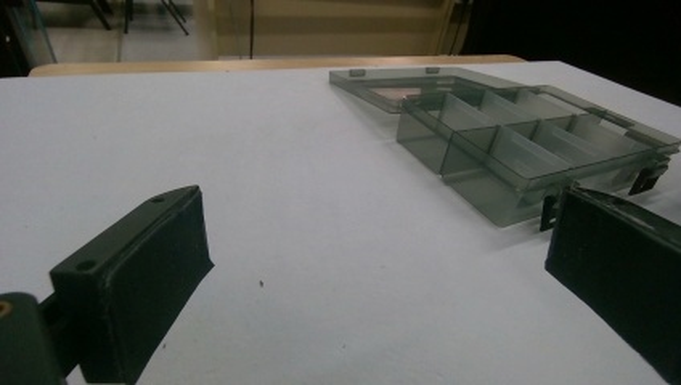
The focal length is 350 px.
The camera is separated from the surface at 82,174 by 23 cm.
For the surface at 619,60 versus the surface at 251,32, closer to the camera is the surface at 619,60.
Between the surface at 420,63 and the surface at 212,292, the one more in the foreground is the surface at 212,292.
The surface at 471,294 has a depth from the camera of 18 cm.
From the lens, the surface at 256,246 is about 19 cm away.
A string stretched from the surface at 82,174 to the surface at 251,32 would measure 138 cm.
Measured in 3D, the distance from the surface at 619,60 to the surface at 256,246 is 120 cm.
